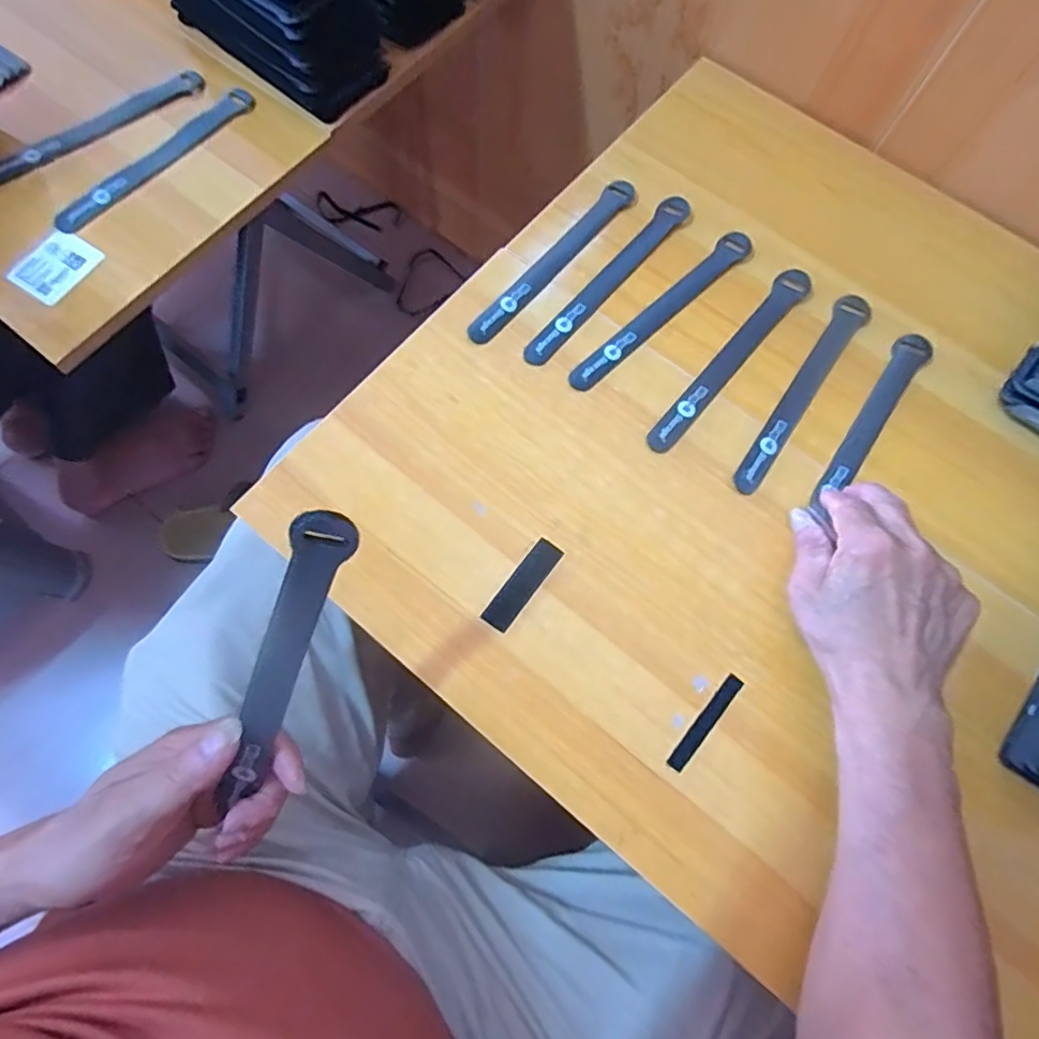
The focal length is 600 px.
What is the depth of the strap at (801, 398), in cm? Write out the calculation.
Opposite edges: (861, 297), (735, 487)
True size ≈ 17.3 cm
Apparent size = √((861 - 735)² + (487 - 297)²) = 228 px
Distance from the camera = focal length · true size / apparent size = 600 · 17.3 / 228 = 45.5 cm
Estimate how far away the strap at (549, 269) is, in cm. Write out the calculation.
Opposite edges: (469, 339), (630, 184)
True size ≈ 18.2 cm
Apparent size = √((630 - 469)² + (339 - 184)²) = 223 px
Distance from the camera = focal length · true size / apparent size = 600 · 18.2 / 223 = 49.0 cm
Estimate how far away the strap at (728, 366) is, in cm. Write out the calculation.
Opposite edges: (805, 272), (649, 446)
True size ≈ 18.0 cm
Apparent size = √((805 - 649)² + (446 - 272)²) = 234 px
Distance from the camera = focal length · true size / apparent size = 600 · 18.0 / 234 = 46.2 cm
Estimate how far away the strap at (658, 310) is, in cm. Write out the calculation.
Opposite edges: (575, 390), (747, 236)
True size ≈ 18.3 cm
Apparent size = √((747 - 575)² + (390 - 236)²) = 231 px
Distance from the camera = focal length · true size / apparent size = 600 · 18.3 / 231 = 47.5 cm
